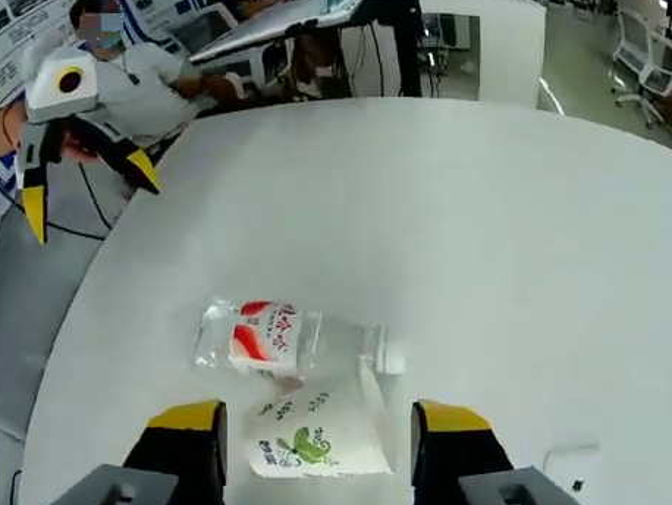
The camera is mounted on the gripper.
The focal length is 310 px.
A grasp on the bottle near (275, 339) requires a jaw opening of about 4.3 cm.
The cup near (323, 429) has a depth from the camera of 14.7 cm.
